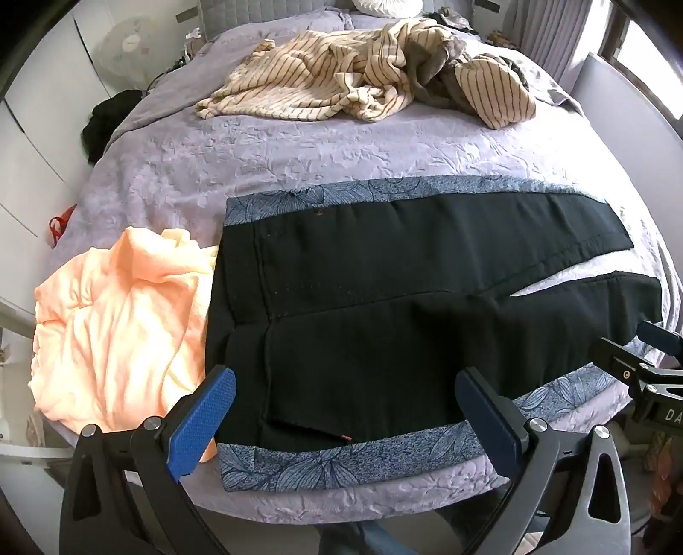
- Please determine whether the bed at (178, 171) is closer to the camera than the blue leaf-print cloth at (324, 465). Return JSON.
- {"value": false}
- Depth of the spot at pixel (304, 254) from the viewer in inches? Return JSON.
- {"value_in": 11.6}
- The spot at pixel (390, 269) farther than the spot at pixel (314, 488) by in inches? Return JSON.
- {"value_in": 3.8}
